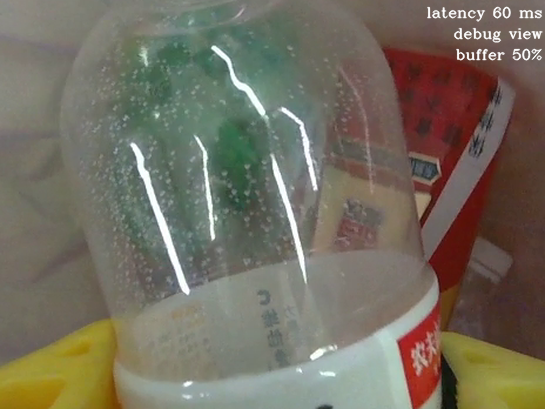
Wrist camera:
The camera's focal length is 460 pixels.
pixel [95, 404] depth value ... 7.1 centimeters
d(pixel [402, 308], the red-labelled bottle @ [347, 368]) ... 1.2 centimeters
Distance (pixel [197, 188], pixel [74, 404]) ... 3.5 centimeters
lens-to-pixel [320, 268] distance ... 6.4 centimeters
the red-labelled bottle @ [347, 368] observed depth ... 5.9 centimeters
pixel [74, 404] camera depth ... 6.6 centimeters
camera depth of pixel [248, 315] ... 6.1 centimeters
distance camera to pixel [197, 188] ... 6.6 centimeters
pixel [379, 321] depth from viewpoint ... 6.3 centimeters
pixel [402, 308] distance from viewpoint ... 6.5 centimeters
